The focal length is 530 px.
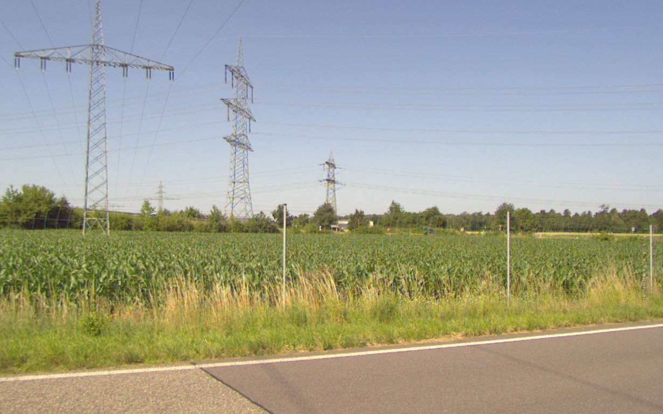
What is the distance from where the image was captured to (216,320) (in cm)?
750

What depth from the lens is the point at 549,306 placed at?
11.1 meters

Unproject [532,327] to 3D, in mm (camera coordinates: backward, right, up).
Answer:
(-8970, 3210, -1893)

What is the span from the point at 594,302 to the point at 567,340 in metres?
3.68

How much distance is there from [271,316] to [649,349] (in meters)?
5.06

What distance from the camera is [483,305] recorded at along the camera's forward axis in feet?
34.1

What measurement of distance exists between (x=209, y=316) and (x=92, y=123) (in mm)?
67196

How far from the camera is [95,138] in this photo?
219ft

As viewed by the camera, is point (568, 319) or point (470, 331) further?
point (568, 319)

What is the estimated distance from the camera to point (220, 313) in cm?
776

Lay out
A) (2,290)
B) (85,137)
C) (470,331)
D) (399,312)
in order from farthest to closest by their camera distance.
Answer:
(85,137)
(2,290)
(399,312)
(470,331)

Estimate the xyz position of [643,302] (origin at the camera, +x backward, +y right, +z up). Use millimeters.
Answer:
(-11881, 6446, -1933)

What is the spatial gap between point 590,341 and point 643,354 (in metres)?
0.94

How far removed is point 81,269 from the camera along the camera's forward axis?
35.4ft

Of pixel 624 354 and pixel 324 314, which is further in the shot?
pixel 324 314

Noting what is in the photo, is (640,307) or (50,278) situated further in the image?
(640,307)

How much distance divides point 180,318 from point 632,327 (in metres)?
7.36

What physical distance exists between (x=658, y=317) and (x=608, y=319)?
124 cm

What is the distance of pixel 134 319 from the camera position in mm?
7276

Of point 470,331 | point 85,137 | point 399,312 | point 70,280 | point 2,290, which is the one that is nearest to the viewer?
point 470,331

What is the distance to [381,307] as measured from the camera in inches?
355

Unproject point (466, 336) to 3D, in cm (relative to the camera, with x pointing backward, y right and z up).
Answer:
(-795, 194, -182)

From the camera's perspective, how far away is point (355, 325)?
8041mm
